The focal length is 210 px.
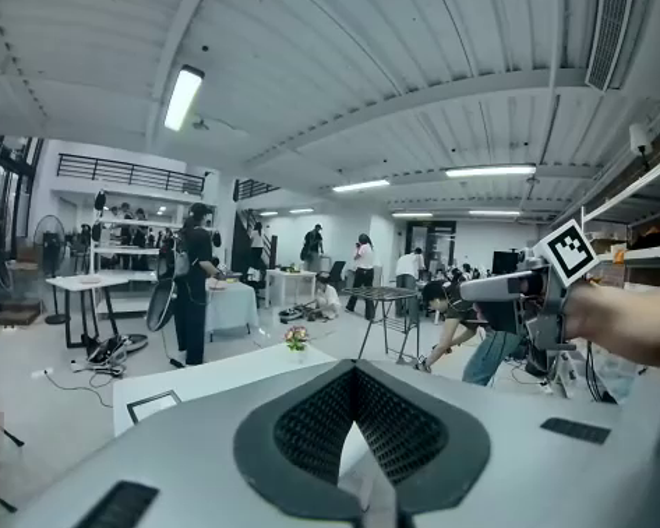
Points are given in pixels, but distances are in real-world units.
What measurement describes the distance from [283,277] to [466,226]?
443.1 centimetres

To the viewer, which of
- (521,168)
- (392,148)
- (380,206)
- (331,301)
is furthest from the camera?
(380,206)

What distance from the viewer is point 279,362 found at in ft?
2.737

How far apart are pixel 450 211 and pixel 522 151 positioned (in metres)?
2.452

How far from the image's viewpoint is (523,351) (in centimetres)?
209.4

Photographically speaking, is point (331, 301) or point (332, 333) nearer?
point (332, 333)

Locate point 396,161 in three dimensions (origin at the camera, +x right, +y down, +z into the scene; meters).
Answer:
(1.175, -1.839, 3.398)

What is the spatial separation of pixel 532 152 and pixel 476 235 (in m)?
2.667

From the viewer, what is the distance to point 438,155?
2900 mm

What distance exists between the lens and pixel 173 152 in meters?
3.169

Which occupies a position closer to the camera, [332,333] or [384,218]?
[332,333]

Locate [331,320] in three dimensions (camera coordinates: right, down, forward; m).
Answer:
(0.018, 1.015, 3.715)

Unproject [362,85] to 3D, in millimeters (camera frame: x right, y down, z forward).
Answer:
(289, -1795, 1713)

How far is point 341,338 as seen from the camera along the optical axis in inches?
118.06

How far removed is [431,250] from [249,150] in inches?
173.53

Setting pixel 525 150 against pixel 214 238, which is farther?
pixel 214 238

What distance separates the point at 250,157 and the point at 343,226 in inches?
99.20

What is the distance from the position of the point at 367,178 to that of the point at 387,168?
0.722 meters

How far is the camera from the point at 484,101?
1486mm

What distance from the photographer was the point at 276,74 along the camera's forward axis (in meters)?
1.630

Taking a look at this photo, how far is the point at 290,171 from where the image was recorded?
439.9 centimetres

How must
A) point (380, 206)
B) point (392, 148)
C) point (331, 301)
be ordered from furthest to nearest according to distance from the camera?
point (380, 206), point (331, 301), point (392, 148)

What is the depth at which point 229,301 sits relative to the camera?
8.410 feet
